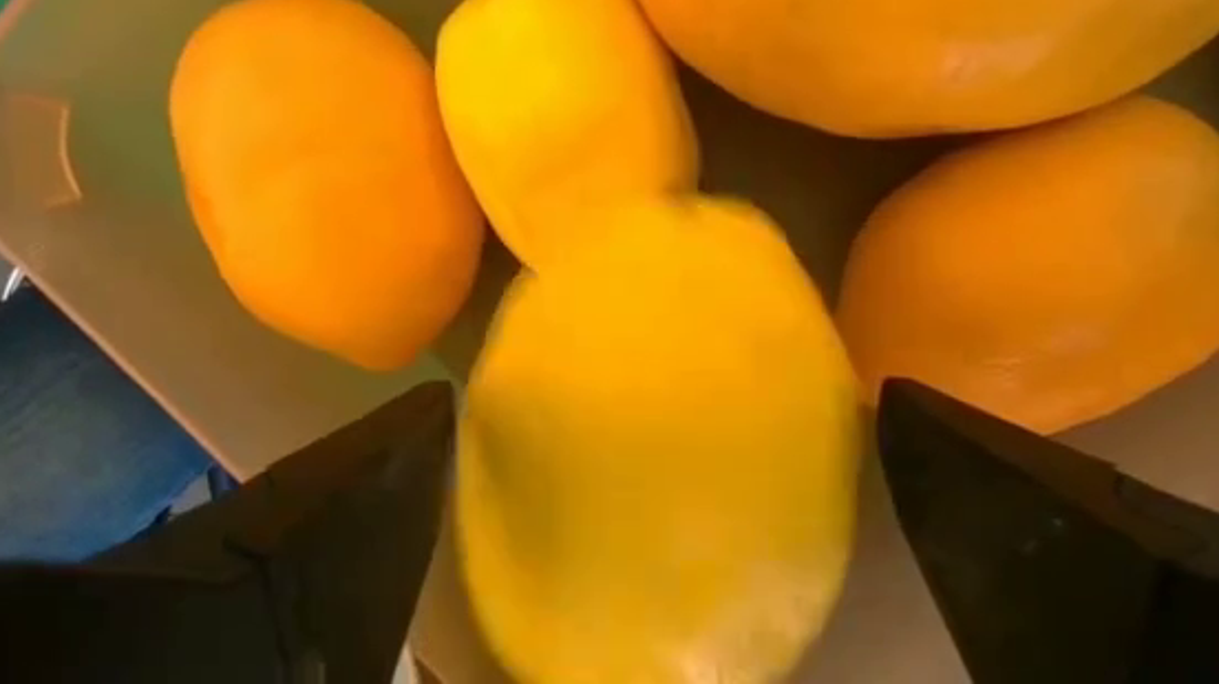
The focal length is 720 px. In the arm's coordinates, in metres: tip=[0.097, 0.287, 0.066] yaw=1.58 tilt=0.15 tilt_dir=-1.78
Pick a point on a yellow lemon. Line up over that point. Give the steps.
Yellow lemon: pixel (654, 440)
Where the gripper would land: (677, 412)
Gap right in the image ≈ -0.002 m
Gap up in the image ≈ 0.003 m
Image right, in the arm's axes = (cos(yaw), sin(yaw)) = (cos(1.58), sin(1.58)) = (-0.009, 1.000)
Image up, in the arm's axes = (-sin(yaw), cos(yaw)) = (-1.000, -0.009)
Move = gap right × image right + gap up × image up = -0.002 × (-0.009, 1.000) + 0.003 × (-1.000, -0.009) = (-0.003, -0.002) m
Goal = tip + move = (0.097, 0.287) + (-0.003, -0.002) = (0.094, 0.285) m
Distance to move = √((-0.003)² + (-0.002)²) = 0.004 m
Already lined up (within 0.02 m)? 0.004 < 0.02, so yes
